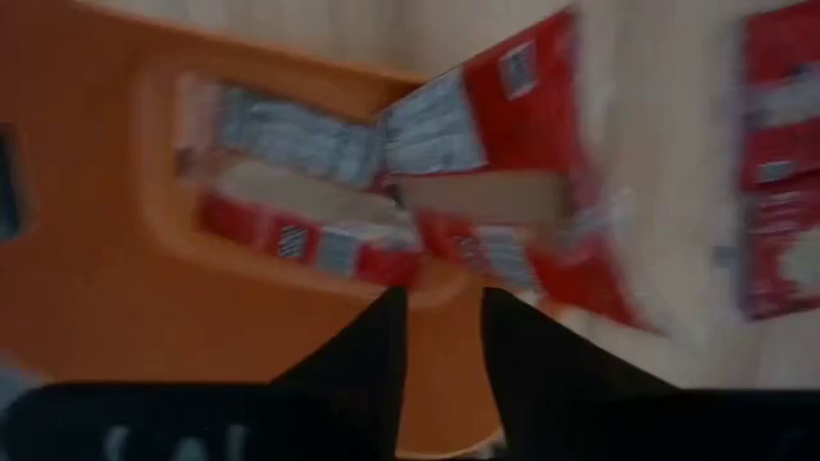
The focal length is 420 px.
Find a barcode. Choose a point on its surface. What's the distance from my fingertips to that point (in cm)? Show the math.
Where the fingertips would meet: pixel (451, 307), depth: about 11.0 cm
Barcode: pixel (340, 245), depth: about 27.6 cm
Forward = object depth - fingertip depth = 27.6 - 11.0 = 16.6 cm
Right of the fingertips: about -5.9 cm
Down from the fingertips: about -1.2 cm
Total distance = sqrt(forward^2 + right^2 + down^2) = sqrt(16.6^2 + (-5.9)^2 + (-1.2)^2) = 17.7 cm
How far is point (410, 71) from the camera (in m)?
0.243
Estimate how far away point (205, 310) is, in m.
0.268
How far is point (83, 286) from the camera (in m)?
0.238
